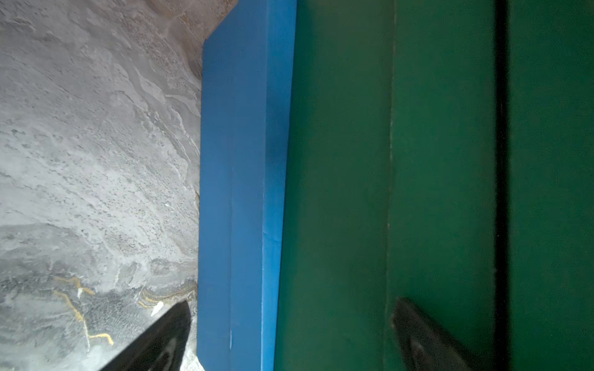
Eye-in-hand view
### Do you think the spot at (x=528, y=156) or the spot at (x=44, y=50) is closer to the camera?
spot at (x=528, y=156)

### If I'm looking through this camera, how far away is the spot at (x=83, y=169) (cm)?
16.6

### Camera-to-spot at (x=198, y=351) range (cm)?
22.1

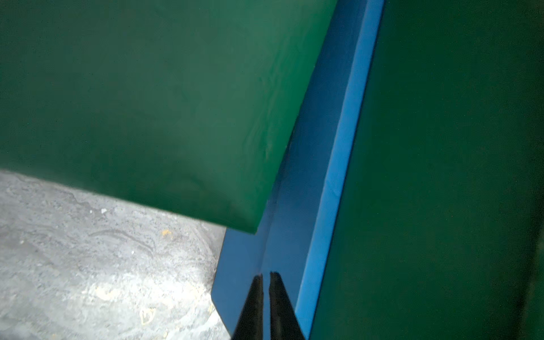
### Do you think the spot at (x=82, y=316) or the spot at (x=182, y=301) is closer to the camera?
spot at (x=82, y=316)

### If I'm looking through this camera, how far away is the spot at (x=102, y=312) (cm)?
16.0

### Camera-to-spot at (x=419, y=159) range (cm)?
9.3

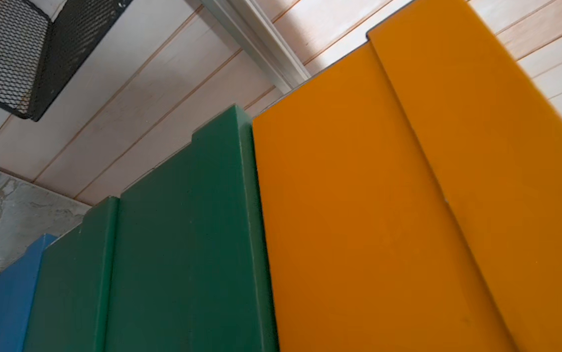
### Do you think the spot at (x=414, y=277) or the spot at (x=51, y=264) is closer to the camera?
spot at (x=414, y=277)

### If I'm looking through this camera, how far away is the spot at (x=551, y=185) (cm)?
11.8

### Camera-to-spot at (x=83, y=171) range (cm)?
45.5

